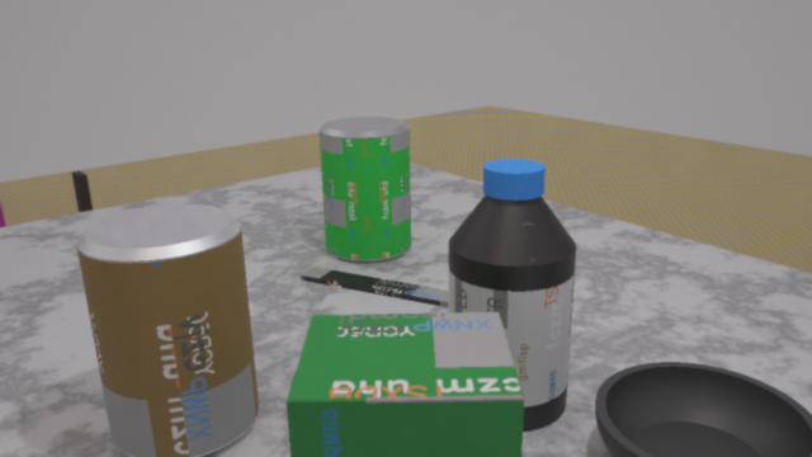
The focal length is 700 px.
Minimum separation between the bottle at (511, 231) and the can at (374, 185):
18.2 cm
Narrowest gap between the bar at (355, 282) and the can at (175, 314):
14.7 cm
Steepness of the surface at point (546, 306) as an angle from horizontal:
90 degrees
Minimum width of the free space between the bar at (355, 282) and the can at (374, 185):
2.4 cm
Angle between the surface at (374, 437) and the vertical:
0 degrees
